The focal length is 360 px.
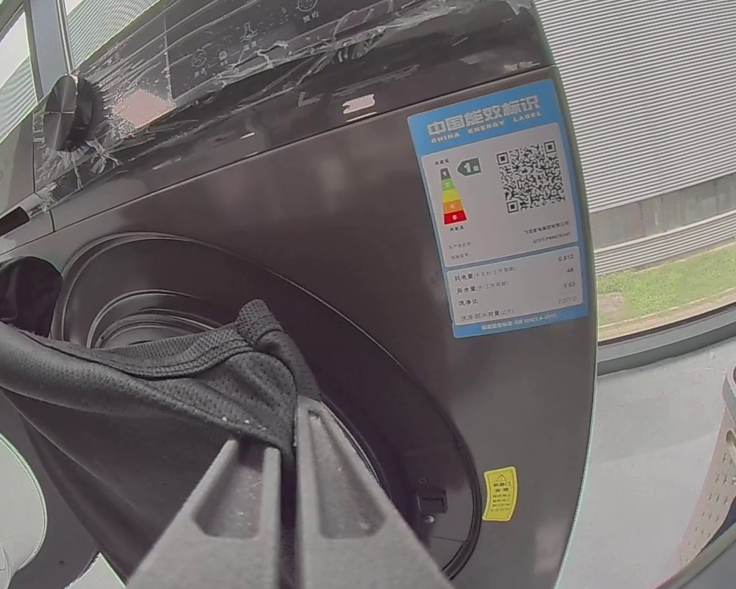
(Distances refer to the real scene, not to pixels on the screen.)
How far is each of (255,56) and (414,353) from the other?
6.72 inches

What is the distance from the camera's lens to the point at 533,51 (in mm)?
123

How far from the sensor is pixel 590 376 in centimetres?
17.8

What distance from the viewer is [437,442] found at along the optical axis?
21.8cm

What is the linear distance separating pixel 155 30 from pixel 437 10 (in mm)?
164

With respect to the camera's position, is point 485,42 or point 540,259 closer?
point 485,42

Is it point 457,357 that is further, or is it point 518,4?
point 457,357

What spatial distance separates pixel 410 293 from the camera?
0.18 m

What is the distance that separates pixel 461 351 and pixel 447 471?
91 millimetres

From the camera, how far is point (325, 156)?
0.16m

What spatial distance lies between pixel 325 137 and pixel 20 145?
1.021ft

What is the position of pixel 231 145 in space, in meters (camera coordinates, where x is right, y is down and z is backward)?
(-0.070, -0.077, -0.166)

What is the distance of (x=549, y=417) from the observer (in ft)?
0.63

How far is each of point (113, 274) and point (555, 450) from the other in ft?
1.09

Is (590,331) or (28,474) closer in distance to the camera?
(590,331)

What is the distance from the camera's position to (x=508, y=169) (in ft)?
0.48

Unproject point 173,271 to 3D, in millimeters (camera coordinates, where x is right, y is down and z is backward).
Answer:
(-132, -12, -222)

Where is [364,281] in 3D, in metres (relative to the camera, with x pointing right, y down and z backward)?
(-0.001, -0.007, -0.184)

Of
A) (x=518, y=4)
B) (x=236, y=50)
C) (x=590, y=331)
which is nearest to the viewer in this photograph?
(x=518, y=4)

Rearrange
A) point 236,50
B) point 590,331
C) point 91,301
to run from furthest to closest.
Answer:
1. point 91,301
2. point 590,331
3. point 236,50

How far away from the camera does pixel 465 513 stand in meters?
0.24

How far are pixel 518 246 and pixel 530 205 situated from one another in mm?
19

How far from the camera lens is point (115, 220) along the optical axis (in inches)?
8.23
